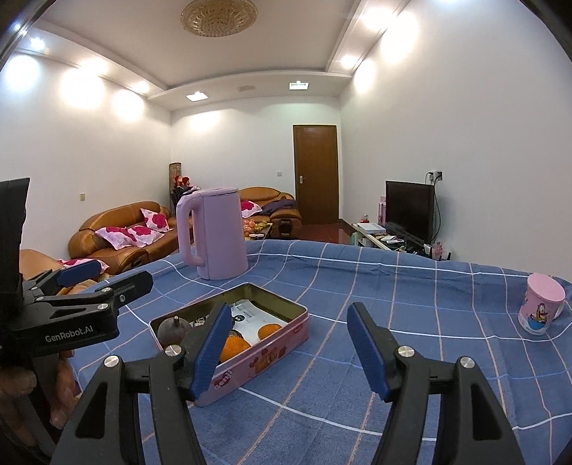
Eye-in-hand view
Camera distance of the point at x=147, y=324? (in metres) A rough figure will do. Answer in a sentence. The point at x=147, y=324 has a depth from the camera of 0.3 m.
I need the actual distance from the point at x=326, y=137 to the point at x=169, y=83, not the on-screen one. (in metres) A rough figure will do. Answer in a sentence. Measured point to point, the point at x=326, y=137 and the point at x=169, y=83 are 3.2 m apart.
Could you tell me how far apart the point at x=307, y=183 and the point at x=165, y=222 really are? (in metres) A rough figure will do. Answer in a sentence. The distance separating the point at x=307, y=183 and the point at x=165, y=222 is roughly 2.8 m.
